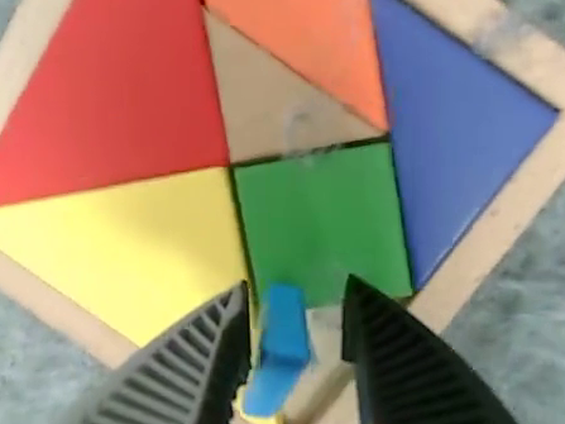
Prompt: What's the distance from my viewpoint to the green square at (324, 215) in cm? Return JSON.
Response: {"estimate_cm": 13.0}

Prompt: Checking: how far is the tan triangle at (279, 106) from my camera right now in cm? Return JSON.
Response: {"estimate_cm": 12.7}

Prompt: How far is the red triangle at (123, 81) to the square wooden tray at (535, 177) in cm? Return JSON.
Response: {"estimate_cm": 9.4}

Prompt: The blue triangle at (444, 152) — depth in cm? Return JSON.
Response: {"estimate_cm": 12.4}

